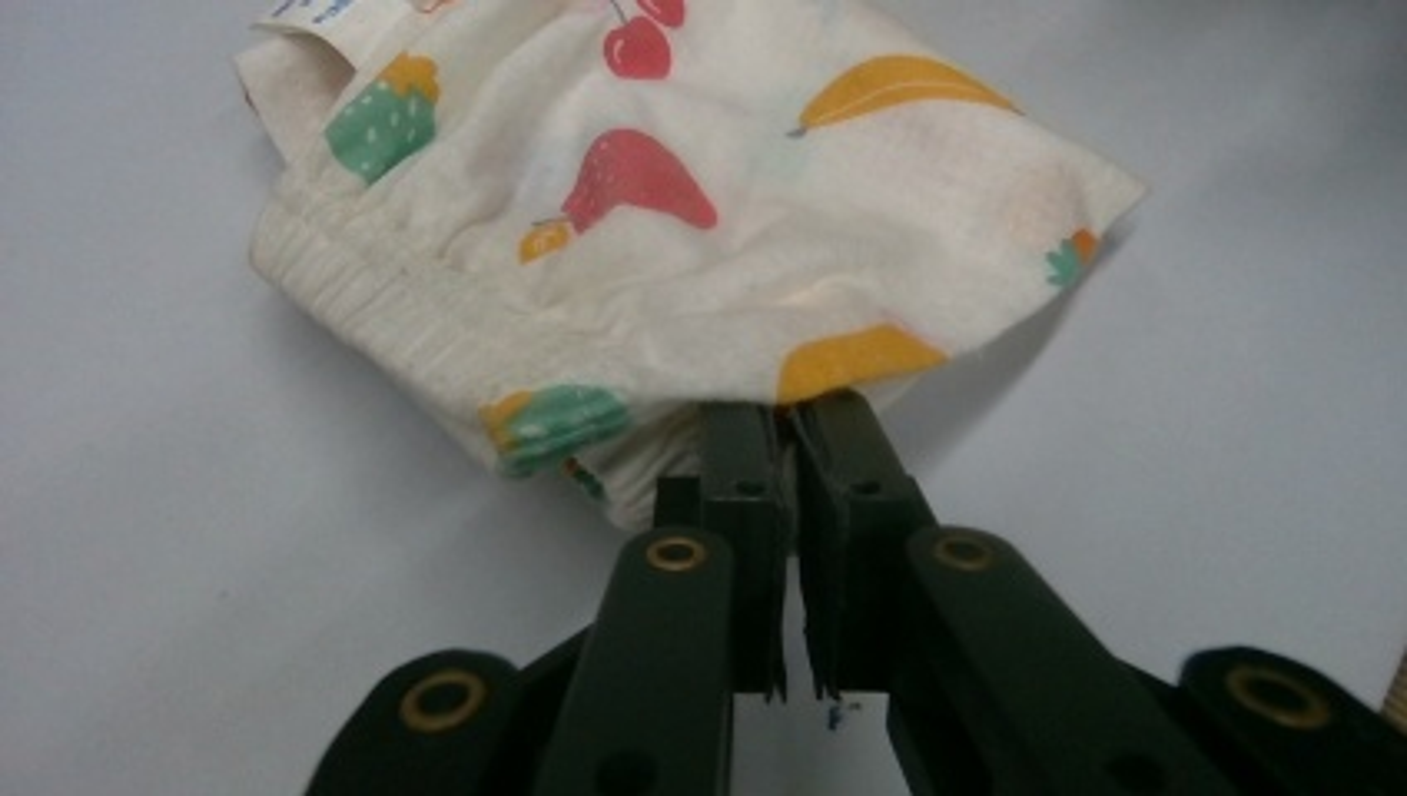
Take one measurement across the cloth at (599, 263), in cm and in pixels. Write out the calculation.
Physical size ≈ 14.1 cm
Endpoints: (253, 263), (1090, 263)
Apparent size = 1090 − 253 = 837 px
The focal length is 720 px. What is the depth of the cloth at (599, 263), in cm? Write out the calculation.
Distance from the camera = focal length × physical size / apparent size = 720 × 14.1 / 837 = 12.1 cm
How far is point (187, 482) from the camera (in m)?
0.12
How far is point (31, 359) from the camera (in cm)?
13.0
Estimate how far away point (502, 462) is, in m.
0.09
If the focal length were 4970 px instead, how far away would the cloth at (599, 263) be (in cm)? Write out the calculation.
Distance from the camera = focal length × physical size / apparent size = 4970 × 14.1 / 837 = 83.7 cm
